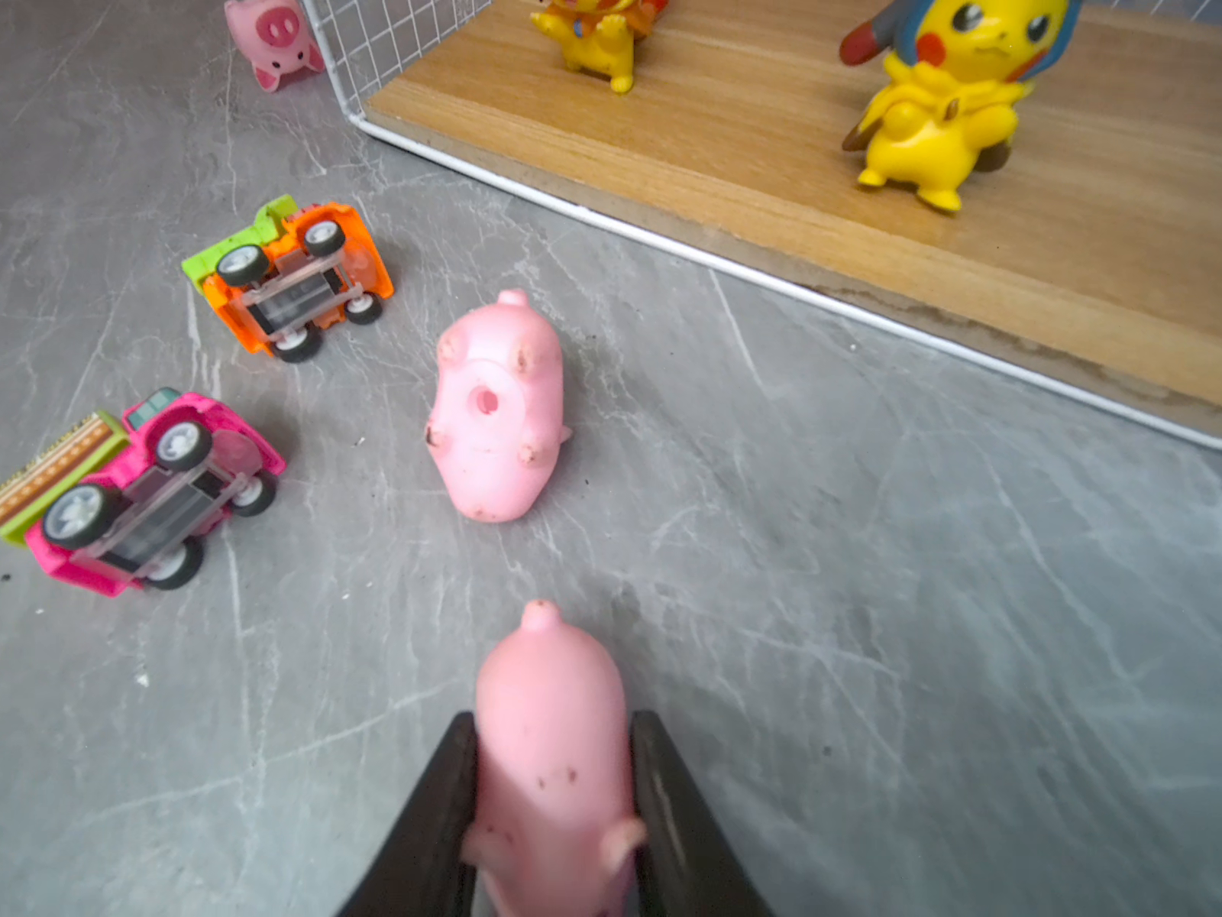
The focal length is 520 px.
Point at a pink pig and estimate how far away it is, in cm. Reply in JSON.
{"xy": [554, 832], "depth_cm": 7.7}
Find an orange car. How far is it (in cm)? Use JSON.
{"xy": [295, 275], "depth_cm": 14.5}
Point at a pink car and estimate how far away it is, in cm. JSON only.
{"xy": [127, 491], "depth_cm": 11.1}
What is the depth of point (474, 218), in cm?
18.7
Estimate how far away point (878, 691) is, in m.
0.11
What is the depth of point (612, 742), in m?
0.09
